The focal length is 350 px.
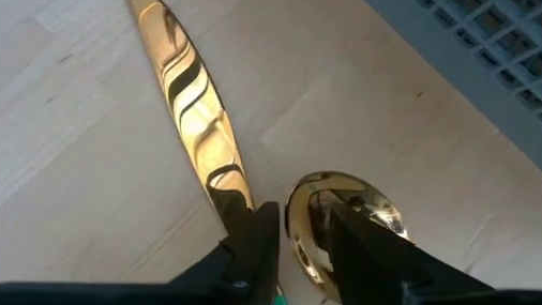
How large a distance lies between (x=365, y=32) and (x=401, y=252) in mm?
108

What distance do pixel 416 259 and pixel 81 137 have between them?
112 mm

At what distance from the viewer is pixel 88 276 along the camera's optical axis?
0.368 ft

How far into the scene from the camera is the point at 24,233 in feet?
0.363

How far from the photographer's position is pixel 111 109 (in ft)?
0.407

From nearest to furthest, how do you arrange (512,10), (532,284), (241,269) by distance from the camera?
(241,269) < (512,10) < (532,284)

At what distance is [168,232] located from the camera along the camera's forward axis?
120 mm

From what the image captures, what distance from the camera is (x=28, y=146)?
0.116 meters

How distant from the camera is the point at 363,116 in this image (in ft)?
0.472

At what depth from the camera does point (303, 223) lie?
0.123 m

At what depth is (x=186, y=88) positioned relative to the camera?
0.127m

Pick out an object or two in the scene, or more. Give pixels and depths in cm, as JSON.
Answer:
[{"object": "gold knife blade", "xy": [183, 92], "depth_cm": 12.7}, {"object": "gold spoon bowl", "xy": [320, 201], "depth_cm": 12.6}]

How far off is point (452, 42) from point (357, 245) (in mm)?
103

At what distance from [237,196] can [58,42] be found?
8.7 cm

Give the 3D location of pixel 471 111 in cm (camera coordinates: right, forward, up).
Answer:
(8.8, 15.4, 1.8)

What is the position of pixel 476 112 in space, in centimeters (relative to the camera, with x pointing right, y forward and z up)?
(9.0, 15.5, 1.7)

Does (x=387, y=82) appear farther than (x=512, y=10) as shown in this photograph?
Yes

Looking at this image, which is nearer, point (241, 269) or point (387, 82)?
point (241, 269)
